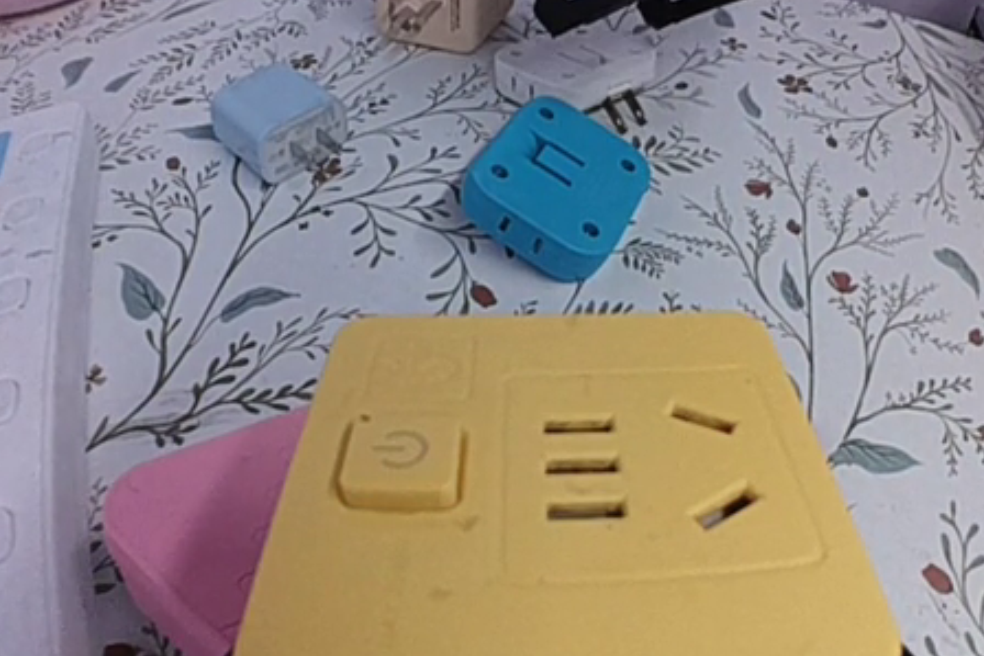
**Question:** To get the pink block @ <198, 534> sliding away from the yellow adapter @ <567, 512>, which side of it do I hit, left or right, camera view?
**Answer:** right

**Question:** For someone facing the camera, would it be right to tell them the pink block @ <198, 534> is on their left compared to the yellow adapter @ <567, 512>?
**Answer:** no

